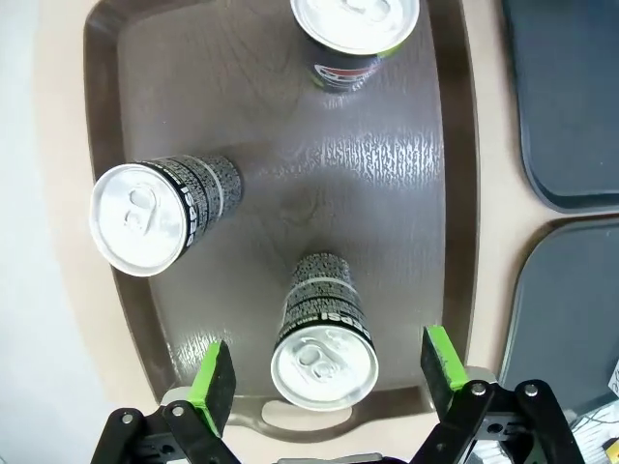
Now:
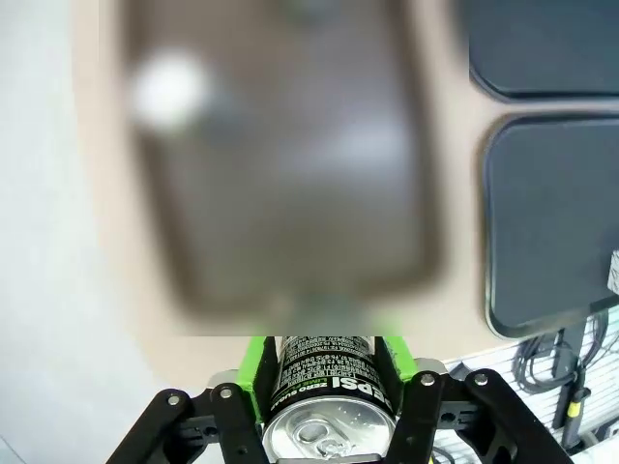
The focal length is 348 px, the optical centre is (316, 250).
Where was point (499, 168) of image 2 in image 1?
[532, 282]
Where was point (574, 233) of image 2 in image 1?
[589, 341]
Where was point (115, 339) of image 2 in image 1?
[89, 406]
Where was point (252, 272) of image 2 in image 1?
[242, 372]
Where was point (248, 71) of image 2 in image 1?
[252, 141]
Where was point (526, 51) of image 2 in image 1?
[587, 146]
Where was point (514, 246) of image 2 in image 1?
[529, 357]
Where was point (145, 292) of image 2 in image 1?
[121, 371]
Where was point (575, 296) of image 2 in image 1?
[577, 396]
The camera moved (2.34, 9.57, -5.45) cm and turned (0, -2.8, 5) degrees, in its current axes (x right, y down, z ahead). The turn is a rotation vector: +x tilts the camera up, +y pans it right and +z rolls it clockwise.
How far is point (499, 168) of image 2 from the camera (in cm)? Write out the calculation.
Same point in image 1: (532, 282)
Lens distortion: too large to triangulate
Depth ≈ 32.1 cm
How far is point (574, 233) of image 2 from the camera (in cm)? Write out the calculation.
Same point in image 1: (589, 341)
Lens distortion: too large to triangulate
Depth ≈ 34.1 cm
